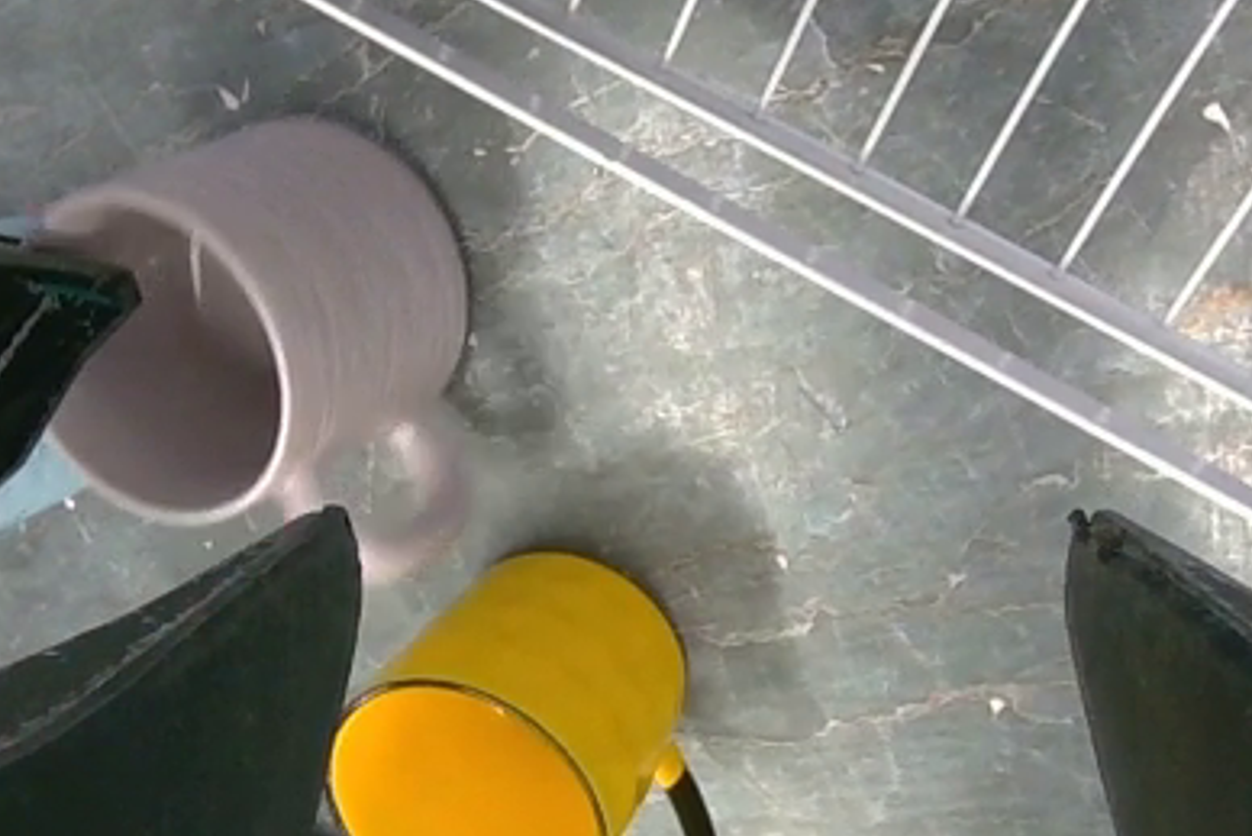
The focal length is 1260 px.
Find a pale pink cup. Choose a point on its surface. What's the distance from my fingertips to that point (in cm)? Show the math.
Where the fingertips would meet: at (707, 556), depth ~ 14.9 cm
Pale pink cup: at (295, 330), depth ~ 31.3 cm
Forward = object depth - fingertip depth = 31.3 - 14.9 = 16.4 cm
Right of the fingertips ~ -10.5 cm
Down from the fingertips ~ -3.8 cm
Straight-line distance = sqrt(forward**2 + right**2 + down**2) = sqrt(16.4**2 + (-10.5)**2 + (-3.8)**2) = 19.8 cm
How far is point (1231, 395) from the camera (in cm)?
33.4
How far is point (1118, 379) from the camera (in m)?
0.34
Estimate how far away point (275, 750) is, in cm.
12.1
